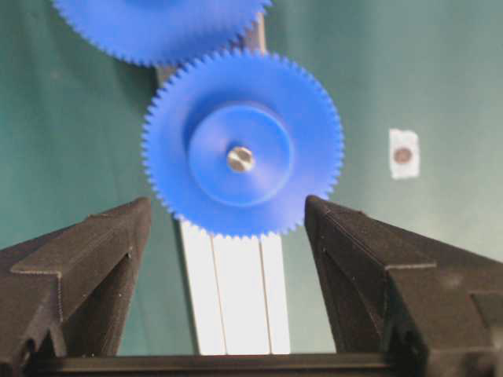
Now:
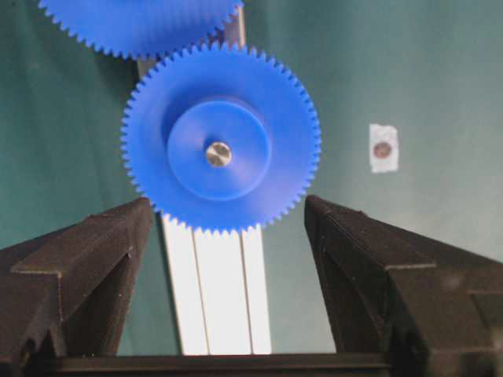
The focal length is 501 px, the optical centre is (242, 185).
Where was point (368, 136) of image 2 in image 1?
[388, 141]
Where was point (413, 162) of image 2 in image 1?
[435, 168]
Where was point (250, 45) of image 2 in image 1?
[271, 50]
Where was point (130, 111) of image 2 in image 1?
[150, 118]
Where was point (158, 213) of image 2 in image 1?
[177, 219]
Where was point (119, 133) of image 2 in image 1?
[139, 139]
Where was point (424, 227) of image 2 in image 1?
[446, 233]
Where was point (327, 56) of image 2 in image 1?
[347, 62]
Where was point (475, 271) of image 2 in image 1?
on the gripper
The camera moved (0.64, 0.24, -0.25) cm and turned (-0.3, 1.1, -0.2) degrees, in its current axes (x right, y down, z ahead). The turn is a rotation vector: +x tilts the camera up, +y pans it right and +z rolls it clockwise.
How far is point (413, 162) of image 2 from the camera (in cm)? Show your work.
Same point in image 1: (435, 168)
Lens distortion: small
With the camera's turn undone = (435, 168) rotated by (0.3, -1.1, 0.2) degrees = (424, 166)
Parallax in x = 424 − 413 = 11 px
Pixels from centre = 424 − 242 = 182 px
Depth = (focal length × move right − pixels from centre × move ahead) / parallax = (501 × 0.64 − 182 × (-0.25)) / 11 = (320.64 − (-45.5)) / 11 = 366.14 / 11 = 33.3 cm
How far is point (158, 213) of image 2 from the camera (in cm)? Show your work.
Same point in image 1: (177, 219)
Lens distortion: small
With the camera's turn undone = (177, 219) rotated by (0.3, -1.1, 0.2) degrees = (167, 216)
Parallax in x = 167 − 158 = 9 px, too small to triangulate
Depth by eye ≈ 35.5 cm
